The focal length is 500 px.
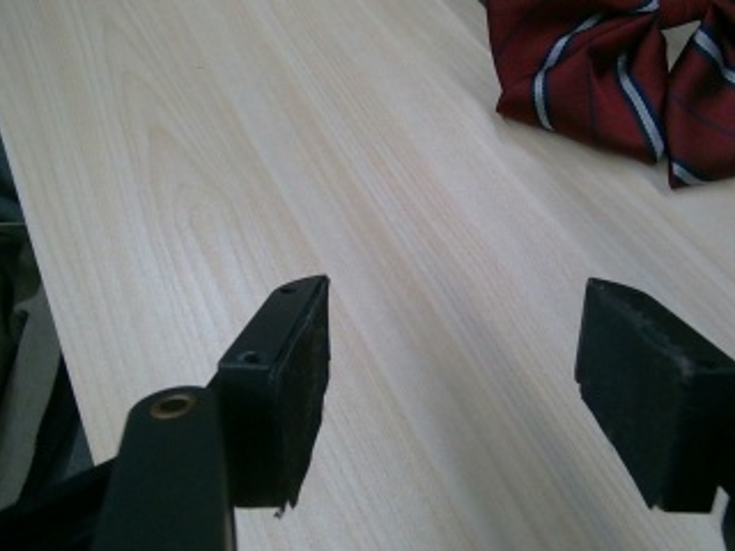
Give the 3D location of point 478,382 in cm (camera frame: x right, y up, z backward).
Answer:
(3.8, -3.7, -16.9)

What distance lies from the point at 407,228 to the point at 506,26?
85 mm

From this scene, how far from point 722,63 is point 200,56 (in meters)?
0.225

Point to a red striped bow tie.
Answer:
(676, 79)

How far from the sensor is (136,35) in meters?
0.266

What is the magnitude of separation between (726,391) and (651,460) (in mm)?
17

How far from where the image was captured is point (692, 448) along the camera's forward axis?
68 millimetres

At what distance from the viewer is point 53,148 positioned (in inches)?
9.81

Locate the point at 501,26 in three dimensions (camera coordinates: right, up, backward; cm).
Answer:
(5.1, 9.4, -18.4)

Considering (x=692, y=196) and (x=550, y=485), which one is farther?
(x=692, y=196)

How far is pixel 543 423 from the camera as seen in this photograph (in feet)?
0.524

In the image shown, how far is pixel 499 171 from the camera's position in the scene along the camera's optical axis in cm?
19.4

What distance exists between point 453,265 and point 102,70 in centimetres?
20.8

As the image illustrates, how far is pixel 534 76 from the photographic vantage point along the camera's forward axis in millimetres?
184

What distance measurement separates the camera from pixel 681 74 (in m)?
0.167

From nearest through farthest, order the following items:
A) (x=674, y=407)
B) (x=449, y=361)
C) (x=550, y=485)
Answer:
(x=674, y=407)
(x=550, y=485)
(x=449, y=361)

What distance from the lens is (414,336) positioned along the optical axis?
0.589 ft

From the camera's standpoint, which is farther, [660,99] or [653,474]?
[660,99]
